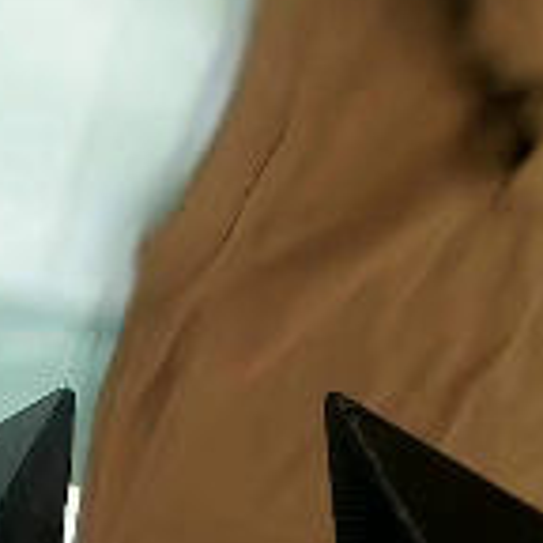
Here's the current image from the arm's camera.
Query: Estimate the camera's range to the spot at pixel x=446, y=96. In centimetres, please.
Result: Maybe 35.4 centimetres.
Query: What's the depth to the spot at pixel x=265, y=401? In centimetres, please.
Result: I'd say 36.7 centimetres.
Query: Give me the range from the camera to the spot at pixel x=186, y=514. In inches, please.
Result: Estimated at 14.5 inches.
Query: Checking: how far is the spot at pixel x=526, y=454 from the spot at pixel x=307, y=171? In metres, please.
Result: approx 0.212 metres
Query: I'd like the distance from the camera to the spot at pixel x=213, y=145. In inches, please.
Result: The depth is 12.3 inches.
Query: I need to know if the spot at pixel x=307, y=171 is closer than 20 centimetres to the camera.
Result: Nope.
